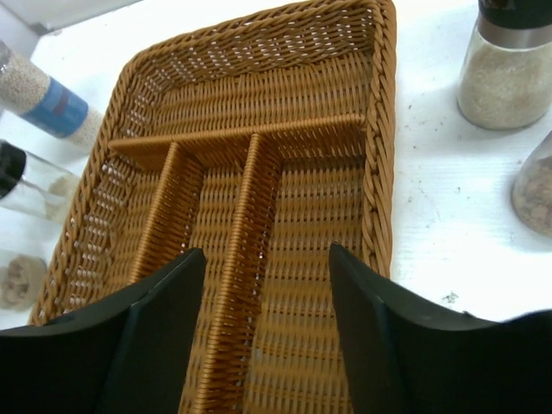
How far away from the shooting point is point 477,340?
4.3 cm

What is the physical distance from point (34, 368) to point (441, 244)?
245mm

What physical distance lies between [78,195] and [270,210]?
7.58 inches

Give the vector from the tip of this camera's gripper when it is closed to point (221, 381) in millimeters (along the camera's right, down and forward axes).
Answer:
(-32, 95, 74)

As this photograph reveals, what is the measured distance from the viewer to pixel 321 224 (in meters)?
0.27

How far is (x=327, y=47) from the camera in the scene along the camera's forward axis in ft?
1.04

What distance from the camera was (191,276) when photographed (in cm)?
12.2

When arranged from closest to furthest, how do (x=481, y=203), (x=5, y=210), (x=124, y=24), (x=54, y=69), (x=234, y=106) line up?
1. (x=481, y=203)
2. (x=234, y=106)
3. (x=5, y=210)
4. (x=124, y=24)
5. (x=54, y=69)

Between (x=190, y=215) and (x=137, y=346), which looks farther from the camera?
(x=190, y=215)

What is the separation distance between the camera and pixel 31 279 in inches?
14.96

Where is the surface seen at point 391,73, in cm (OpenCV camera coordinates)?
(7.9, -9.5, 23.4)

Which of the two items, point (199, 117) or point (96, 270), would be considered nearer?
point (96, 270)

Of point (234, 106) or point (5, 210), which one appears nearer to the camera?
point (234, 106)

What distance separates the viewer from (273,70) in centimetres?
35.3

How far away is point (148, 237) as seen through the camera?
0.903ft

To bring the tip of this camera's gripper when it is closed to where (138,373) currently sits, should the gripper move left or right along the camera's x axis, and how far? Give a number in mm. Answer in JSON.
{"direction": "left", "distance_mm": 27}

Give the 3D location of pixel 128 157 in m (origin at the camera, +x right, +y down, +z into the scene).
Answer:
(-0.157, -0.055, 0.354)

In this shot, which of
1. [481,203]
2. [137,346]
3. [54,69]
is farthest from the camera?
[54,69]

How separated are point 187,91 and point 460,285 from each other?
342 millimetres

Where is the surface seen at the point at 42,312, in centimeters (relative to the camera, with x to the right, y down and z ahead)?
(-20.7, 9.1, 29.6)

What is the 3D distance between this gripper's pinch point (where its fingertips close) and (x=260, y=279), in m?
0.13

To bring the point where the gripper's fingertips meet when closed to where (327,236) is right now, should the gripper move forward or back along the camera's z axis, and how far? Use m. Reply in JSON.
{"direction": "forward", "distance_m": 0.120}

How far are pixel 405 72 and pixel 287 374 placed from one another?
0.27 metres

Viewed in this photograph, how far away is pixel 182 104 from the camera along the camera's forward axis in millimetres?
393

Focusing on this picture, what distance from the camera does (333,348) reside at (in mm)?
238

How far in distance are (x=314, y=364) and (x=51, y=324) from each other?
0.20 meters

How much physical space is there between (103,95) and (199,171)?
0.881ft
